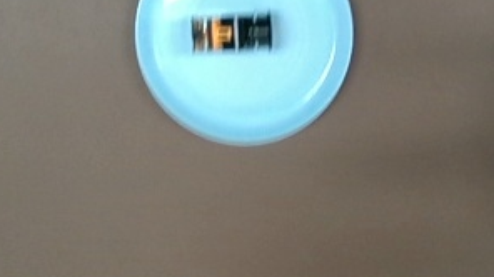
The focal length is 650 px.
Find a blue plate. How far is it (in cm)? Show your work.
Pixel: (257, 95)
Edges: (136, 33), (352, 33)
Size in the image = 352 - 136 = 216 px
Physical size ~ 18.7 cm
Distance from the camera = focal length * physical size / size in the image = 650 * 18.7 / 216 = 56.3 cm
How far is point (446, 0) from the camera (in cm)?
57.0
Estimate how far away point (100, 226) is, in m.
0.600
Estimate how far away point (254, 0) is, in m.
0.556
